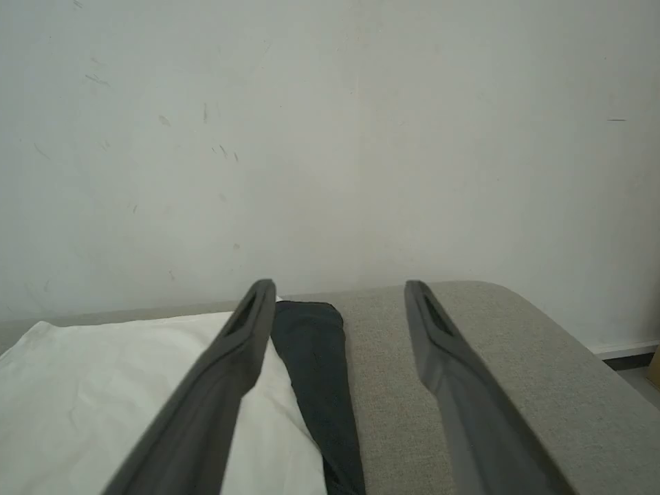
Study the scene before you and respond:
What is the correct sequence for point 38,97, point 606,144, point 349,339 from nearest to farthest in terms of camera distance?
point 349,339 → point 38,97 → point 606,144

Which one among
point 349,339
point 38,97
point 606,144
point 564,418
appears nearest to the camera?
point 564,418

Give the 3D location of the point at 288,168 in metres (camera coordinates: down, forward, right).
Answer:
(-0.130, 0.559, -0.069)

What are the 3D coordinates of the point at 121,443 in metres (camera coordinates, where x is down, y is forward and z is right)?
(0.155, 0.269, -0.166)

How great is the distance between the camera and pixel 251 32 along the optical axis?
18.90 inches

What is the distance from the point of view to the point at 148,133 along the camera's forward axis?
526 millimetres

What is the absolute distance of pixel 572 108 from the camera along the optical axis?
0.54 meters

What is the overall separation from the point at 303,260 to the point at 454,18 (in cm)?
45.4

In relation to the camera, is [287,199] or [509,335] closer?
[509,335]

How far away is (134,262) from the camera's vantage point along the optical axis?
0.61 metres

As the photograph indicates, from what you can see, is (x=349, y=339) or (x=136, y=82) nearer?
(x=349, y=339)

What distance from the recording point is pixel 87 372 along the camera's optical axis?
352mm

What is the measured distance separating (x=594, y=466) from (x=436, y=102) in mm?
492

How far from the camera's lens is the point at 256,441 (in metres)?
0.26

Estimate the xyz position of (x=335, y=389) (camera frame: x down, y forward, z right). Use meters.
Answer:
(0.124, 0.296, 0.005)

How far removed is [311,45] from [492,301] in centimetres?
45.6

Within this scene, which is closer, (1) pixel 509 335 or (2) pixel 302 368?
(2) pixel 302 368

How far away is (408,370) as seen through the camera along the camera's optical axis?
33.7 cm

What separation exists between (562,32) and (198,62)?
0.56 metres

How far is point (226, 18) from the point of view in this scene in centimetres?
47.2

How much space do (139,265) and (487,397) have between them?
2.163ft

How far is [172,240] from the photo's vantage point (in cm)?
59.5

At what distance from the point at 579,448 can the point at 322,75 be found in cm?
53.2
